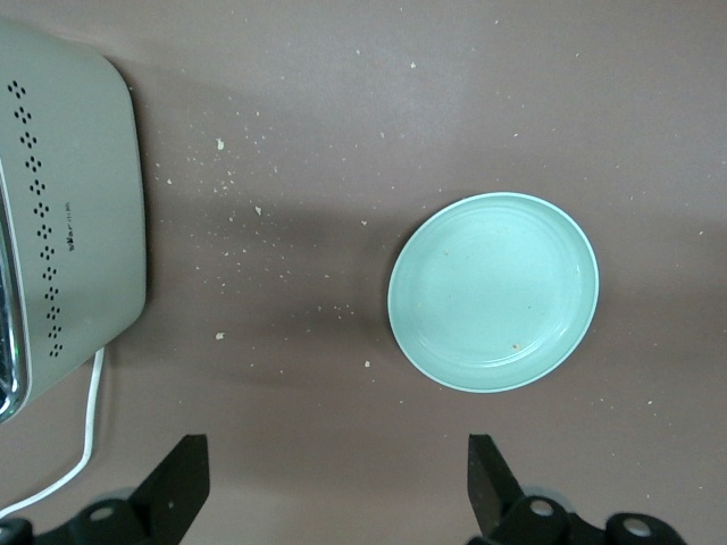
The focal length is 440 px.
Question: Which way should the end effector shift to line up with the toaster located at column 69, row 226, left or right?
Answer: Left

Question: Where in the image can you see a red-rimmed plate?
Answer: I can't tell, because I don't see any red-rimmed plate.

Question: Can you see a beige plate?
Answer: No

